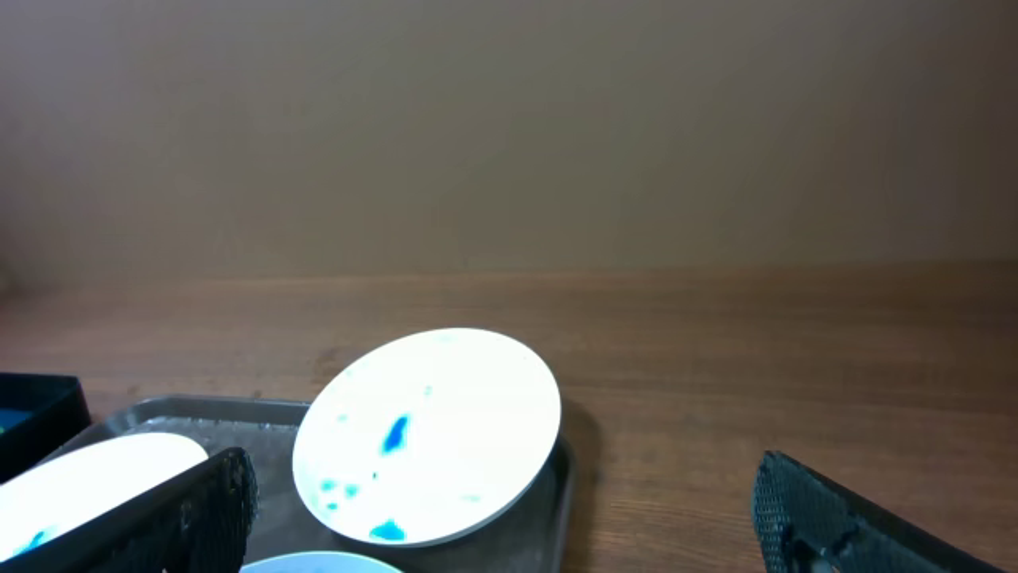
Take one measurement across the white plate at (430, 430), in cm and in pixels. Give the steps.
Actual size ≈ 17.6 cm
Edge pixels: (303, 500), (552, 376)
Apparent size = sqrt((552 - 303)^2 + (500 - 376)^2) = 278 px
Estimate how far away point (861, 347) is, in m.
0.419
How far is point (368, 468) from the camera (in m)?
0.346
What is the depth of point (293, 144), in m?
0.627
